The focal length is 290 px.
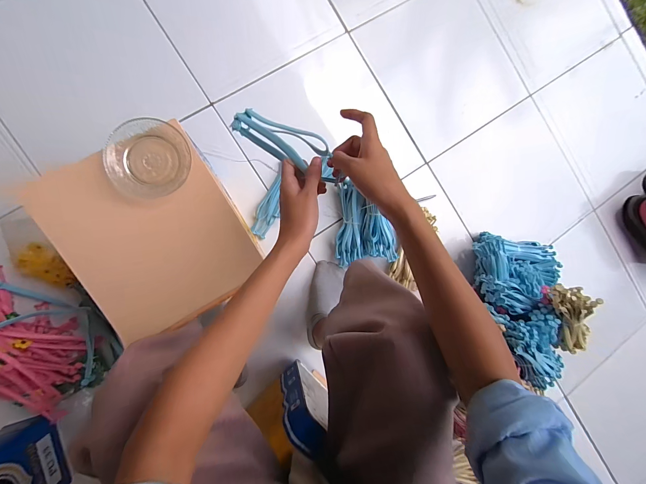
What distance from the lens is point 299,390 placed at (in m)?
0.543

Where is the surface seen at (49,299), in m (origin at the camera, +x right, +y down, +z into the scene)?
(-0.582, 0.122, 0.613)

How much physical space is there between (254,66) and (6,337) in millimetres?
765

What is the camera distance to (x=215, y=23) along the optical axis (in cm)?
71.4

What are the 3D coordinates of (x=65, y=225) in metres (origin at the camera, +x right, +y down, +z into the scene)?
(-0.360, -0.023, 0.402)

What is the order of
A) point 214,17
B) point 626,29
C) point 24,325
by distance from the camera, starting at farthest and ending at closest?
point 626,29
point 214,17
point 24,325

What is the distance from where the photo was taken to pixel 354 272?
0.546 m

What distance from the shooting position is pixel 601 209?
0.830 m

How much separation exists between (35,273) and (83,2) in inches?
23.66

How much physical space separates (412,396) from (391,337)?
0.068 meters

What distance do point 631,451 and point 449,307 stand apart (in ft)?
5.071

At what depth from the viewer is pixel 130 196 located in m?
0.429

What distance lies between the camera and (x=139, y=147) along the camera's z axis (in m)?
0.427

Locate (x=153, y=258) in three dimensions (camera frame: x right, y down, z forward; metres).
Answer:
(-0.266, 0.026, 0.452)

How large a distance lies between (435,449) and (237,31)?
927 millimetres

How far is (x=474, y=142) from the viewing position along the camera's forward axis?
46.24 inches

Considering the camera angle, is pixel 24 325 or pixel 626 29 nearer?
pixel 24 325

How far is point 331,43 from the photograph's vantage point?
72.0cm

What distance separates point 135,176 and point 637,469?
193.3 centimetres

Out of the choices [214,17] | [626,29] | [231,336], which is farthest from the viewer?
[626,29]

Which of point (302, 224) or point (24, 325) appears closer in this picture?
point (302, 224)

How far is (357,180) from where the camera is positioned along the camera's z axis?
306mm

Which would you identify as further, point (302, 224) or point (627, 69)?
point (627, 69)
